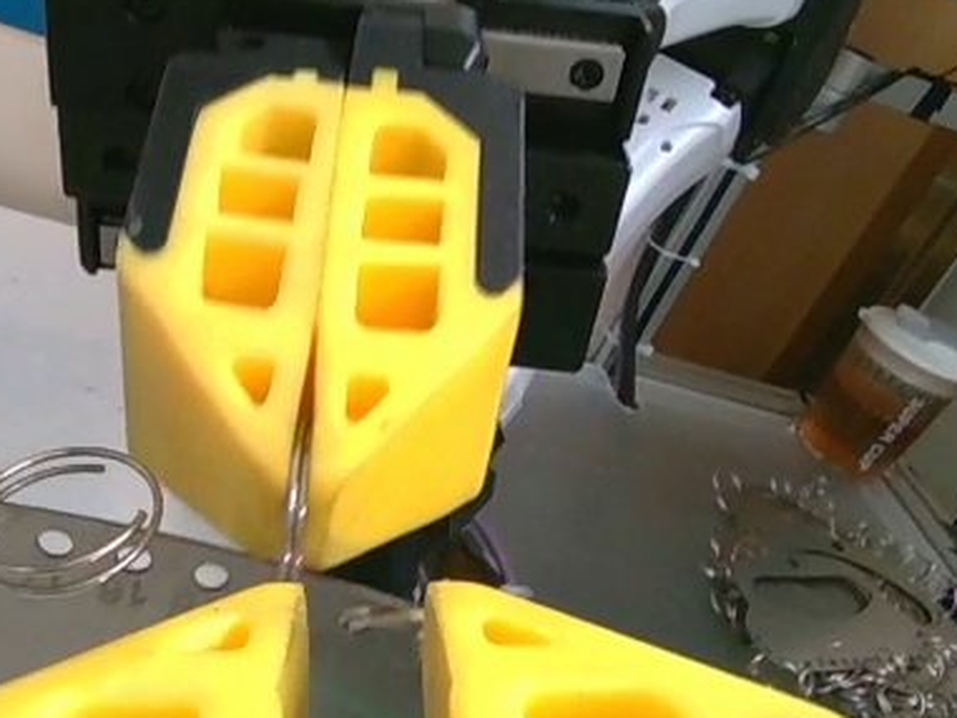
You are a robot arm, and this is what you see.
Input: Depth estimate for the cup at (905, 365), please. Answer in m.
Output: 0.759 meters.
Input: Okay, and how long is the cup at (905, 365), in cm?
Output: 14.0 centimeters.
